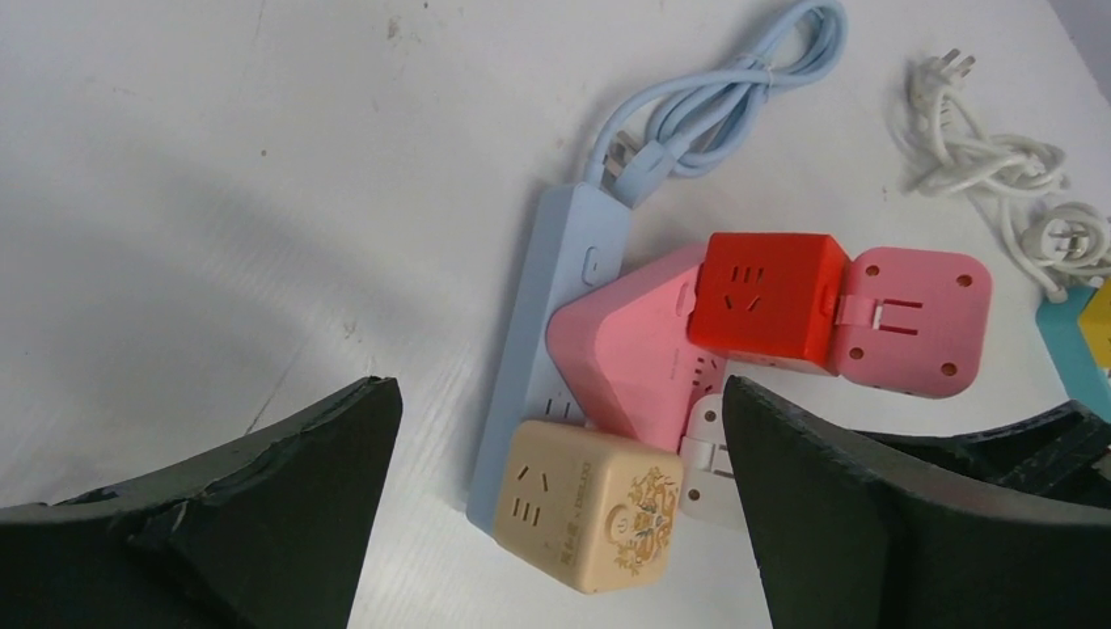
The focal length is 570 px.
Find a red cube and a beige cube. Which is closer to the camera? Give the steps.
Red cube: pixel (767, 295), depth ≈ 26.4 cm
Beige cube: pixel (588, 505), depth ≈ 21.7 cm
Compare the depths: 21.7 < 26.4
Closer to the camera: beige cube
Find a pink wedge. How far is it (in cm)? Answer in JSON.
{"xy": [630, 355], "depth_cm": 26.0}
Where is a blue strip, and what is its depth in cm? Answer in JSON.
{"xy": [539, 329], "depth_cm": 26.9}
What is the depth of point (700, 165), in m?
0.33
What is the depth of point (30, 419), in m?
0.22
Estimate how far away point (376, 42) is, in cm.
27.4
